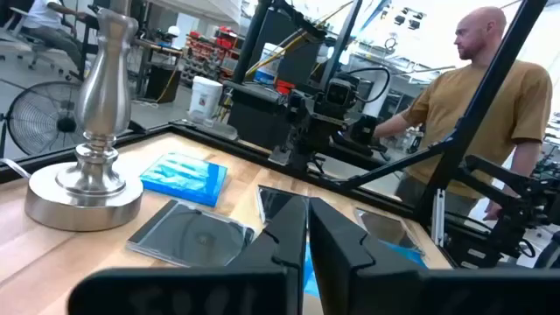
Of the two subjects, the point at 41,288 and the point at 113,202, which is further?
the point at 113,202

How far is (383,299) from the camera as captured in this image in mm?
46

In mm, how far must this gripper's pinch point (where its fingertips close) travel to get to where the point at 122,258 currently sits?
316

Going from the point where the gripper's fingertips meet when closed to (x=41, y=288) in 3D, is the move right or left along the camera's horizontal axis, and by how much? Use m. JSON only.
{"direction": "left", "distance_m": 0.239}

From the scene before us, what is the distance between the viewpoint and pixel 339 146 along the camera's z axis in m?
0.79

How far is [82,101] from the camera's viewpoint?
33.7cm

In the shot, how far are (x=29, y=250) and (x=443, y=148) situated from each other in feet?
2.62

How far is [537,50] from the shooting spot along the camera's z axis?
287.1 centimetres

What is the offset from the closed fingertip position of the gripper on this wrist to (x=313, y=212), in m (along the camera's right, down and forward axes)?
(0.000, -0.002, -0.018)

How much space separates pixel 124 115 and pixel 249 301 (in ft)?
1.27

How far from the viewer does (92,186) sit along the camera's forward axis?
368 mm

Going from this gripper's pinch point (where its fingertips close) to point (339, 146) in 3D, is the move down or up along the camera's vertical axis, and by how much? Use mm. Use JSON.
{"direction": "up", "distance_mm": 57}

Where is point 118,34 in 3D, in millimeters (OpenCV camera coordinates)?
(-182, -140, 312)

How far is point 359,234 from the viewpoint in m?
0.07

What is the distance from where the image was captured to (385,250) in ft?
0.21

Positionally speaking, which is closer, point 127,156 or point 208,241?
point 208,241

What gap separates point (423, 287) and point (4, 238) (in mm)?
427

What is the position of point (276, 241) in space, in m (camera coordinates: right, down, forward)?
(-0.002, 0.020, 0.069)

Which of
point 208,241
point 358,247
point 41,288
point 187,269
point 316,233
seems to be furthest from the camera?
point 208,241

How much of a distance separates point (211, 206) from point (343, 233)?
1.472 feet

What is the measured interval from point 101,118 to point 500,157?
130.0 centimetres

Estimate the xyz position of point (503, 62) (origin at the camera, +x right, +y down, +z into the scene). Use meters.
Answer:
(0.500, -0.221, 0.633)

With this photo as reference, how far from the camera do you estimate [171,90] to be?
3711mm

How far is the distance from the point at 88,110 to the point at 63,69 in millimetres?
3686

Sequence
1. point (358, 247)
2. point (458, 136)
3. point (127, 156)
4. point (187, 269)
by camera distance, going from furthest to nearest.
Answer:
point (458, 136), point (127, 156), point (358, 247), point (187, 269)

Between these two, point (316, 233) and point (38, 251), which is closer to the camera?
point (316, 233)

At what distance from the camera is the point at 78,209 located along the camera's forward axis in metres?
0.34
